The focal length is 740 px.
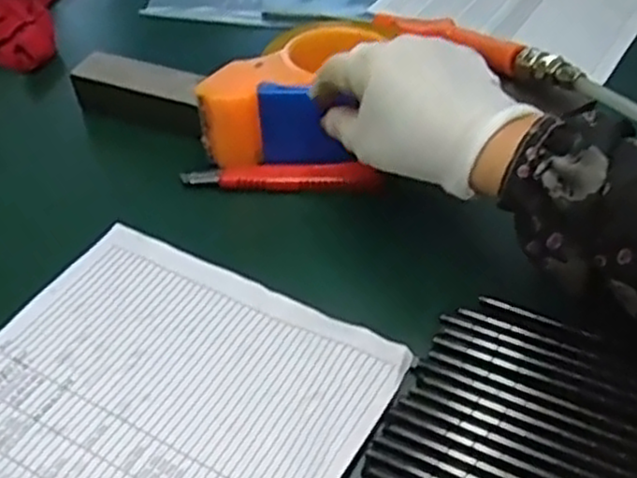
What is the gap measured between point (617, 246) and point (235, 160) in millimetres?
256

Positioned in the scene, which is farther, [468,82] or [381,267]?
[381,267]

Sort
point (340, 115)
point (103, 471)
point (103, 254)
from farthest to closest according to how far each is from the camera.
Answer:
point (103, 254), point (340, 115), point (103, 471)

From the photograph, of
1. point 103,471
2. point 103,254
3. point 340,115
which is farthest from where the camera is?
point 103,254

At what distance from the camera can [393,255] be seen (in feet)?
1.527

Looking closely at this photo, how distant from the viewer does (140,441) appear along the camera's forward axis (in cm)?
36.4

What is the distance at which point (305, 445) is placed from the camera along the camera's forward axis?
353mm

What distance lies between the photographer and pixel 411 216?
1.506 ft

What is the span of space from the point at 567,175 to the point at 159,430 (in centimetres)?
22.7

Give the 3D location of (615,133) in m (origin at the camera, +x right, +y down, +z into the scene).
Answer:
(0.131, -0.047, 0.321)

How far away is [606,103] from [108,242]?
0.318m

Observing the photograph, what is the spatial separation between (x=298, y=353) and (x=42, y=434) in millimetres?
130

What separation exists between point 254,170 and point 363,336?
14.7cm

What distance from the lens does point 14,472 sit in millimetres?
357

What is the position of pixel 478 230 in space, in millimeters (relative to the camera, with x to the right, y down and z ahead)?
(95, -5, 436)

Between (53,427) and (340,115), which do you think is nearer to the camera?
(53,427)

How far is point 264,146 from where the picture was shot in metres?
0.482

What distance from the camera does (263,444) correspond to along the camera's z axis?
0.358 m

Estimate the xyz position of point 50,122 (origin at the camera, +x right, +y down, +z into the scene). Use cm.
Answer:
(-22.3, -9.8, 63.4)

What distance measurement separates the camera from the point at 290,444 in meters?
0.354

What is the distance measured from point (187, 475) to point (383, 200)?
0.204 metres

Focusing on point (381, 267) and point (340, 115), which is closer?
point (340, 115)

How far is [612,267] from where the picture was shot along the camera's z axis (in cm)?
33.0
